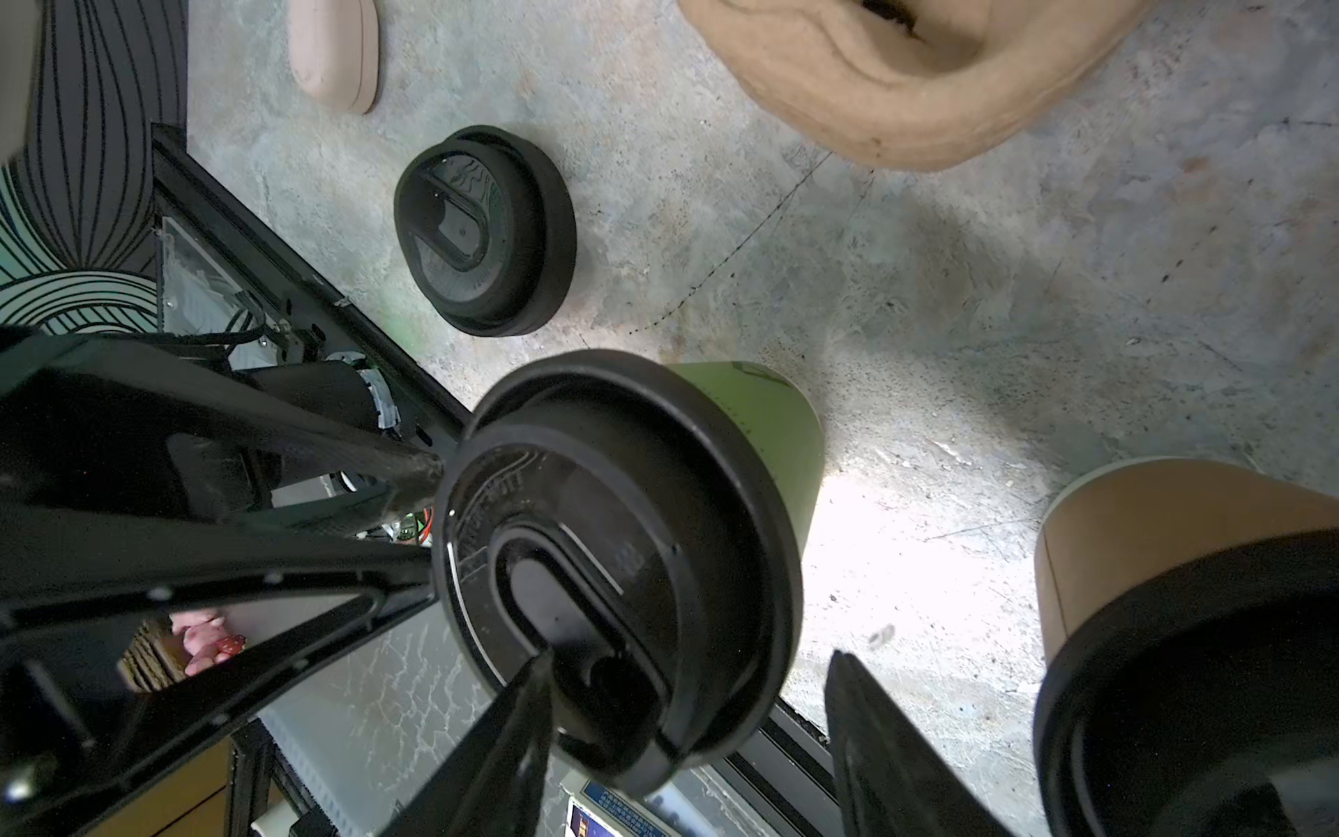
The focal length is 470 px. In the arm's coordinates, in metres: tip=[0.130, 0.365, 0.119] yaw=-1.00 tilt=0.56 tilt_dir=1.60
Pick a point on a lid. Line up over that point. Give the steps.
Lid: at (485, 224)
Spot straight below the gripper: (683, 681)
Offset right in the picture ≈ -0.139 m
Offset up in the picture ≈ 0.104 m
Picture right, in the arm's axes = (cos(yaw), sin(yaw)) = (cos(-1.00), sin(-1.00)) = (0.540, -0.841)
Picture up, in the arm's axes = (-sin(yaw), cos(yaw)) = (0.841, 0.540)
Move = offset right × picture right + offset up × picture up = -0.139 × (0.540, -0.841) + 0.104 × (0.841, 0.540) = (0.012, 0.173) m
Target = tip + move = (0.130, 0.365) + (0.012, 0.173) = (0.142, 0.538) m
Length of the move = √(0.012² + 0.173²) = 0.173 m
Lined up already (within 0.02 m)? 0.173 ≥ 0.02, so no
